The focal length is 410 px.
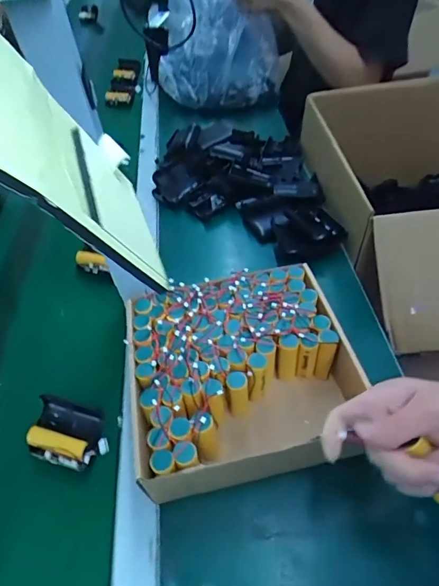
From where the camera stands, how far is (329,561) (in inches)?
14.97

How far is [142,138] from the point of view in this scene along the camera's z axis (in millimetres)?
980

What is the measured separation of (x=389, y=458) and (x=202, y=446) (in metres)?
0.216

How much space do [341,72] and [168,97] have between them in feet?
1.419

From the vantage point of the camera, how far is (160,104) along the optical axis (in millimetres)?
1097

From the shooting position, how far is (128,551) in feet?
1.311

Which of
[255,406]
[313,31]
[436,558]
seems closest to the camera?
[436,558]

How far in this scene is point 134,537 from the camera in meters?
0.405

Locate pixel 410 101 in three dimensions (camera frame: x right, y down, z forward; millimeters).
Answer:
(378, -378, 815)

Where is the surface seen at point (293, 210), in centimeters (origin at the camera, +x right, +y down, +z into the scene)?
(12.0, -13.3, 66.7)

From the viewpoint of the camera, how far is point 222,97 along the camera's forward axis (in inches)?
39.97

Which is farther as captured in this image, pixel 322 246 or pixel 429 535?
pixel 322 246

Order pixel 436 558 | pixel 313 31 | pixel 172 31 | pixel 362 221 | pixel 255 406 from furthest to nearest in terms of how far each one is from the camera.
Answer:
pixel 172 31 → pixel 313 31 → pixel 362 221 → pixel 255 406 → pixel 436 558

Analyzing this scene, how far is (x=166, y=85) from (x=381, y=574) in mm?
1093

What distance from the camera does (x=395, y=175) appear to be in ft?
3.422

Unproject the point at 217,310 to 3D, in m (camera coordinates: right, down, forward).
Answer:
(-0.003, 0.021, 0.493)

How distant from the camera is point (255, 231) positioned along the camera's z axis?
27.01 inches

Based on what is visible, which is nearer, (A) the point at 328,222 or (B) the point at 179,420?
(B) the point at 179,420

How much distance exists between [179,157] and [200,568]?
73.2 centimetres

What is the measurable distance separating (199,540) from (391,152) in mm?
907

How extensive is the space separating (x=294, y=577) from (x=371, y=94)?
782 millimetres

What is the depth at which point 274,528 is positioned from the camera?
1.311 ft

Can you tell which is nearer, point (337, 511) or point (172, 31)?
point (337, 511)
